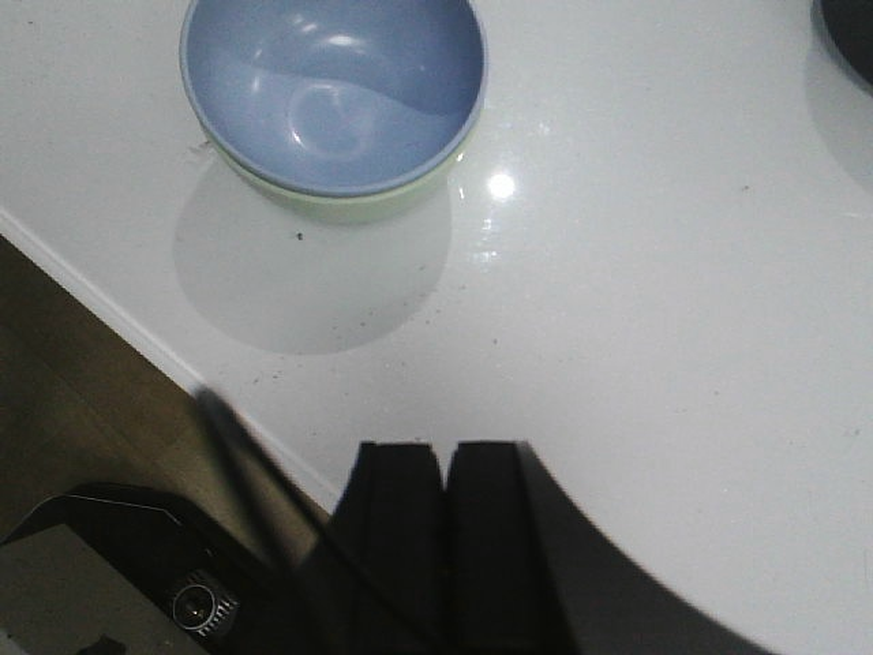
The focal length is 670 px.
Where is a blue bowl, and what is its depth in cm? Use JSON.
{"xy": [334, 98], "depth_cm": 35.8}
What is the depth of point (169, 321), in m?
0.326
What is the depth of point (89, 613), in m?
0.693
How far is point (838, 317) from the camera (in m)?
0.349
